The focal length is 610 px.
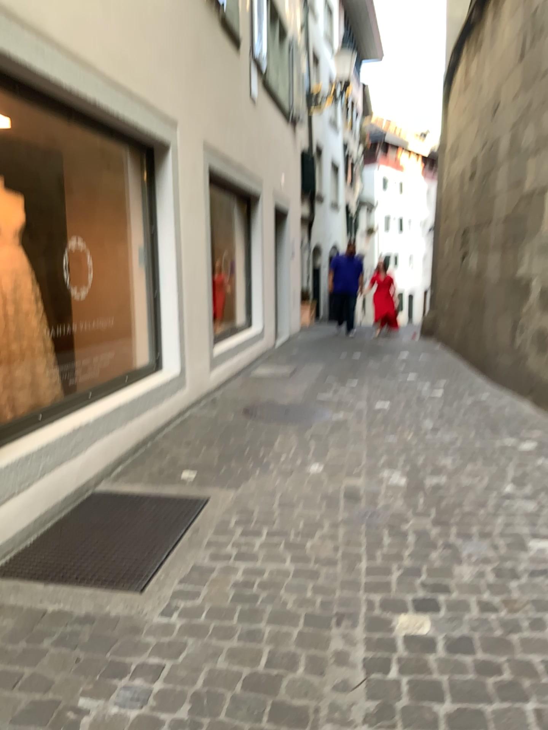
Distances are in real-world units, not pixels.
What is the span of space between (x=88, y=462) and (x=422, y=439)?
2.15m

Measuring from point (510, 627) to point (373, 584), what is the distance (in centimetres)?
51

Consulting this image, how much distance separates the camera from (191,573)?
8.03 feet

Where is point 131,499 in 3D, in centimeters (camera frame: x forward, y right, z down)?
(321, -74, 75)

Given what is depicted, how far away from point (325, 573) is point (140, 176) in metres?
3.28

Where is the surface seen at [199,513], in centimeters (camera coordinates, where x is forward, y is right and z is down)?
(303, -36, 77)

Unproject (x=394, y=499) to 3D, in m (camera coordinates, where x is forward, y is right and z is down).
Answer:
(3.18, 0.63, 0.74)

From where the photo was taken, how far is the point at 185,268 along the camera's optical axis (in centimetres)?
474

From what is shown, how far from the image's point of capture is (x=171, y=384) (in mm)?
4555

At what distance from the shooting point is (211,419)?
4715 millimetres

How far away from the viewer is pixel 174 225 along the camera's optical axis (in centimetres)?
459

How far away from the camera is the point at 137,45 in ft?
12.7

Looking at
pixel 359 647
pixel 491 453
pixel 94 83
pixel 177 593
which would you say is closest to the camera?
pixel 359 647

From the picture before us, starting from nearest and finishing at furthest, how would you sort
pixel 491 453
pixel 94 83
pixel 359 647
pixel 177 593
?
pixel 359 647, pixel 177 593, pixel 94 83, pixel 491 453

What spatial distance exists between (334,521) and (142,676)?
4.22 feet

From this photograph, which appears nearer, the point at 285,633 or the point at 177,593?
the point at 285,633

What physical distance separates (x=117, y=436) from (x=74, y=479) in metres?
0.57

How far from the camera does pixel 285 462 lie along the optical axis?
3801mm

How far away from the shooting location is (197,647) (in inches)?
75.8

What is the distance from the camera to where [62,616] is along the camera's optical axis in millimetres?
2174

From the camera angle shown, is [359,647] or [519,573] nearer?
[359,647]

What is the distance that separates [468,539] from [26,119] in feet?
9.59

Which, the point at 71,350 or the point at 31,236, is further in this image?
the point at 31,236
